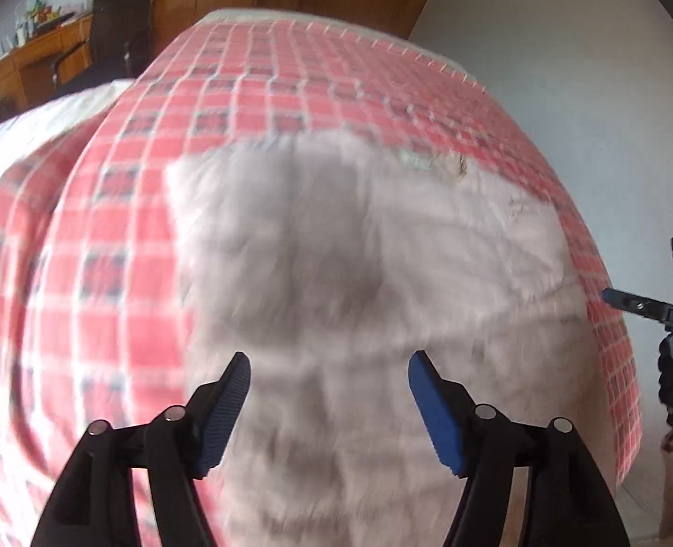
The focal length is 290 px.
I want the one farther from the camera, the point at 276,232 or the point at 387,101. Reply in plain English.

It would be the point at 387,101.

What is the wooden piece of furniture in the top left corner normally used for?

Working at and keeping things on

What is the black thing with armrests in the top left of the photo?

An office chair

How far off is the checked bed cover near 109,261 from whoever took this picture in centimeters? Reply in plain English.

Close to 16.8 cm.

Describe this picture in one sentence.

A pale, wrinkled piece of fabric lies spread out on a bed with a red checked cover, with two black gripper fingers in the foreground.

